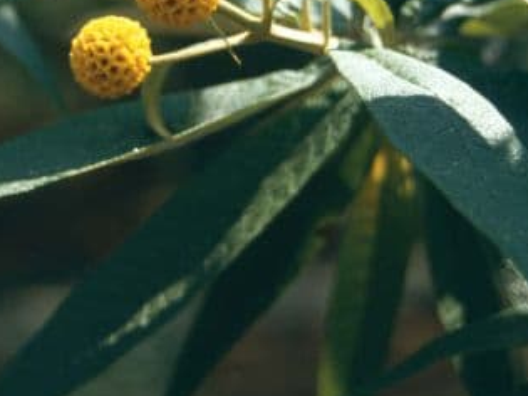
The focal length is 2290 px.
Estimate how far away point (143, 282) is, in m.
0.57
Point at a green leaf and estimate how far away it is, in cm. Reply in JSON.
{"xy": [32, 163], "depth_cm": 52.8}
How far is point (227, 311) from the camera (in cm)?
60.6
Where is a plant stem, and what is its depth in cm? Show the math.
Location: (203, 47)
Endpoints: (153, 61), (252, 36)
Apparent size = √((252 - 153)² + (61 - 36)²) = 102 px
True size ≈ 2.3 cm
Distance from the camera = focal length × true size / apparent size = 2290 × 2.3 / 102 = 51.6 cm
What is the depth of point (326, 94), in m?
0.59
